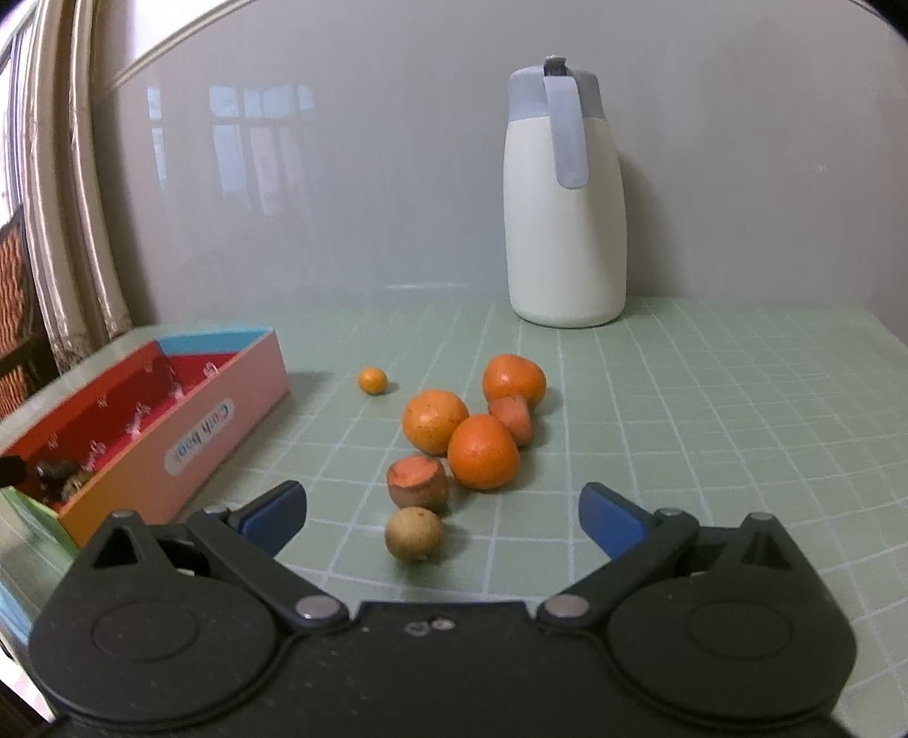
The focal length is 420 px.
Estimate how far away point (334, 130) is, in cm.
48.3
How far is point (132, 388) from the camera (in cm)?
33.4
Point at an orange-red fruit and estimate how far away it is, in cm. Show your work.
Pixel: (483, 457)
Edge pixels: (470, 416), (493, 488)
Apparent size = sqrt((493 - 470)^2 + (488 - 416)^2) = 76 px
Physical size ≈ 3.9 cm
Depth = focal length * physical size / apparent size = 420 * 3.9 / 76 = 21.6 cm
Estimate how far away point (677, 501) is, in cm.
19.4
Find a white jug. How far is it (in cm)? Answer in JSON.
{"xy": [566, 223], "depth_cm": 36.0}
